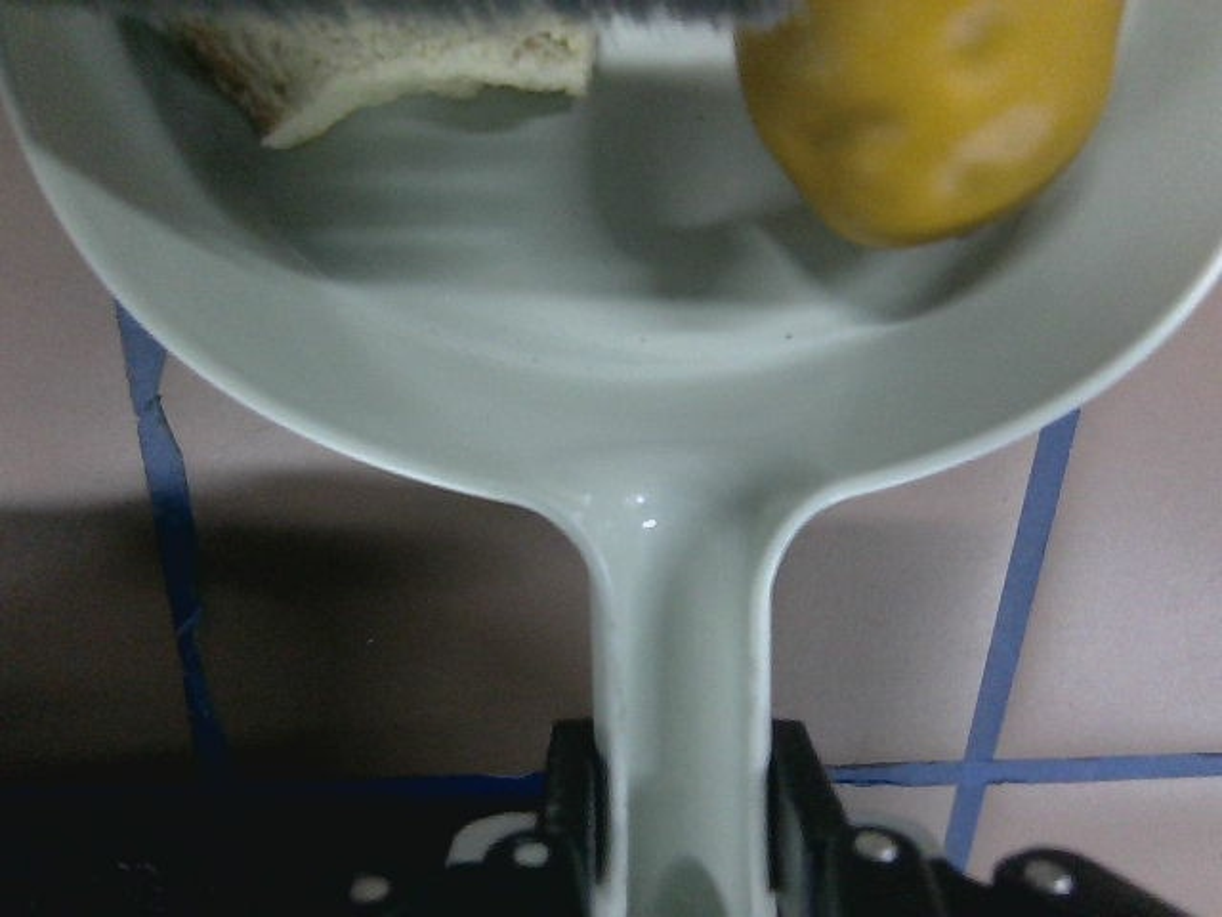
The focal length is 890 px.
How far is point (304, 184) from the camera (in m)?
0.185
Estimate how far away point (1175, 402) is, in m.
0.241
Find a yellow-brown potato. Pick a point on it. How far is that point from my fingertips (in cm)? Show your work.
Where the fingertips would meet: pixel (680, 778), depth ≈ 16.0 cm
Yellow-brown potato: pixel (919, 119), depth ≈ 14.9 cm
Ahead = object depth - fingertip depth = 14.9 - 16.0 = -1.1 cm
Right of the fingertips ≈ 3.9 cm
Down from the fingertips ≈ -11.5 cm
Straight-line distance = √(ahead² + right² + down²) = √((-1.1)² + 3.9² + (-11.5)²) = 12.2 cm
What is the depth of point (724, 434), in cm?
16.9
